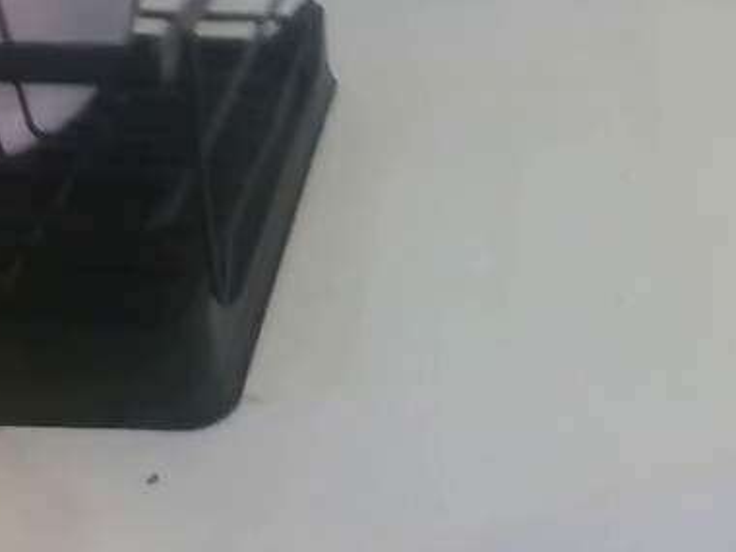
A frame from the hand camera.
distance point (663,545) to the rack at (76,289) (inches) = 7.8
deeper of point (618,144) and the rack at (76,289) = point (618,144)
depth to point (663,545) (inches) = 12.5
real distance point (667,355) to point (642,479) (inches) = 2.7
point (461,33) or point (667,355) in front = point (667,355)
